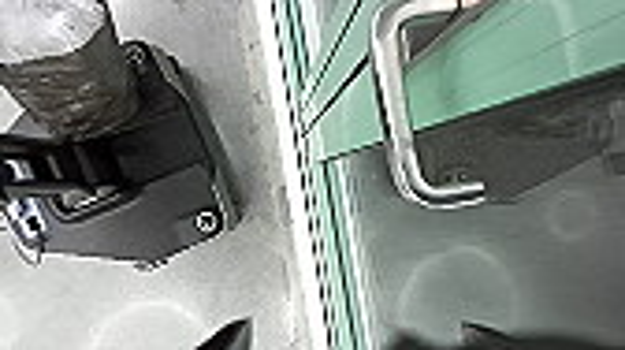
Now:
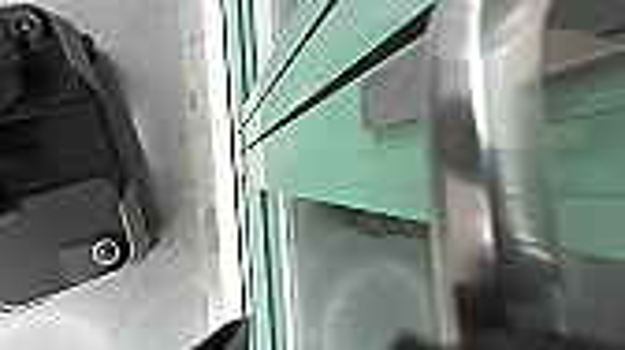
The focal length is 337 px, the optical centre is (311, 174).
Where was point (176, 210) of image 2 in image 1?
[254, 191]
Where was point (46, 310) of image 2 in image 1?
[162, 275]
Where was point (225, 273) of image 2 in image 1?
[297, 239]
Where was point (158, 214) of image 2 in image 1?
[240, 194]
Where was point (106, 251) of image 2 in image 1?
[205, 220]
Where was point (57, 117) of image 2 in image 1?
[162, 121]
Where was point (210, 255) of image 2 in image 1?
[284, 226]
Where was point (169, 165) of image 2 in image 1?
[243, 154]
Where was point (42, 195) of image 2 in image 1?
[158, 181]
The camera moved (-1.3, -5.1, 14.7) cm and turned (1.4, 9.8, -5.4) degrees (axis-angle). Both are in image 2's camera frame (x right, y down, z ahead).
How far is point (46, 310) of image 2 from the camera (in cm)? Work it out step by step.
Match in image 1: (162, 275)
Lens distortion: small
Corrected for the turn = (162, 275) rotated by (-1.4, -9.8, 5.4) degrees = (74, 276)
Disparity in y = 276 - 310 = -34 px
Pixels from centre = 276 - 174 = 102 px
Depth = (focal length * move down - pixels from centre * move ahead) / disparity = (337 * (-5.1) - 102 * 14.7) / (-34) = (-1718.7 - 1499.4) / (-34) = -3218.1 / (-34) = 94.6 cm
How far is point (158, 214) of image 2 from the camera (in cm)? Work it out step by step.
Match in image 1: (240, 194)
Lens distortion: small
Corrected for the turn = (240, 194) rotated by (-1.4, -9.8, 5.4) degrees = (175, 194)
Disparity in y = 194 - 214 = -20 px
Pixels from centre = 194 - 174 = 20 px
Depth = (focal length * move down - pixels from centre * move ahead) / disparity = (337 * (-5.1) - 20 * 14.7) / (-20) = (-1718.7 - 294) / (-20) = -2012.7 / (-20) = 100.6 cm
